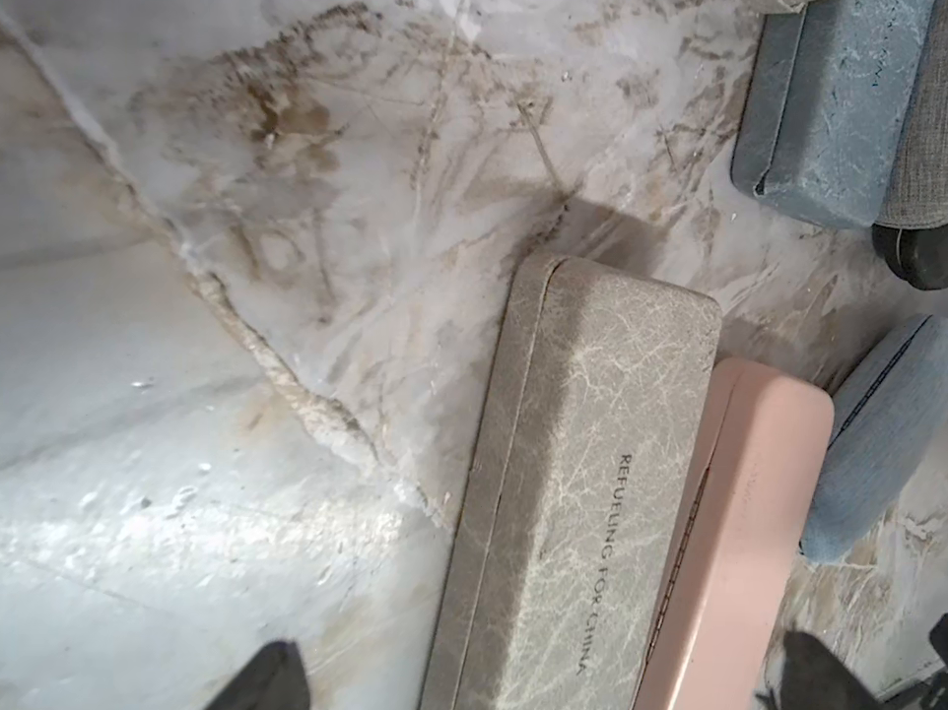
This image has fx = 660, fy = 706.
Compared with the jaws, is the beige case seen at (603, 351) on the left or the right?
With respect to the fingers, the beige case seen at (603, 351) is located on the right.
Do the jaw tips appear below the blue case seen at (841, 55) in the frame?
Yes.
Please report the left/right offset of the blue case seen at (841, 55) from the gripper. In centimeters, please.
To line the gripper up with the blue case seen at (841, 55), it needs to move 10.7 centimeters to the right.
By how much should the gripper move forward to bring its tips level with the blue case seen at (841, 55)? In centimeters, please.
Ignoring sideways offset, the blue case seen at (841, 55) is ahead of the fingertips along the tool axis by 18.6 centimeters.
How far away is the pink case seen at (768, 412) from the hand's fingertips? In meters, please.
Measured from the fingertips, the pink case seen at (768, 412) is 0.182 meters away.
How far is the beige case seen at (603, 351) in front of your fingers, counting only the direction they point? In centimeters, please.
The remaining forward travel before the fingers are even with the beige case seen at (603, 351) is 9.7 centimeters.
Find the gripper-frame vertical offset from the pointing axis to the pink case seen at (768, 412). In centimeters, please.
The gripper's vertical error to the pink case seen at (768, 412), expressed in its own frame, is 6.5 centimeters down.
